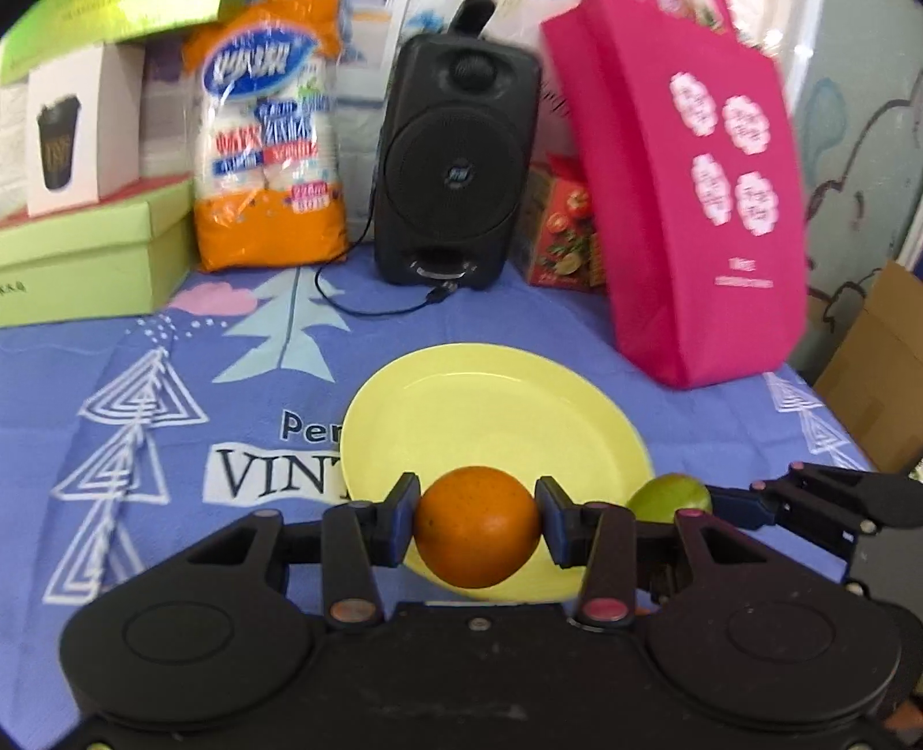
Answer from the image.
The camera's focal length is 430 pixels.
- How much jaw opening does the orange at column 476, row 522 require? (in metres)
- 0.038 m
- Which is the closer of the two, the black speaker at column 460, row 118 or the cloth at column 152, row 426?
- The cloth sits closer.
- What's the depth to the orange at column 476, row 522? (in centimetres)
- 11.6 cm or so.
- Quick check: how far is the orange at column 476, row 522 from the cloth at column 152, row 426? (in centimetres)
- About 21.3 cm apart.
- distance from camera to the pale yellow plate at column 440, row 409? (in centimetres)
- Around 27.3 cm.
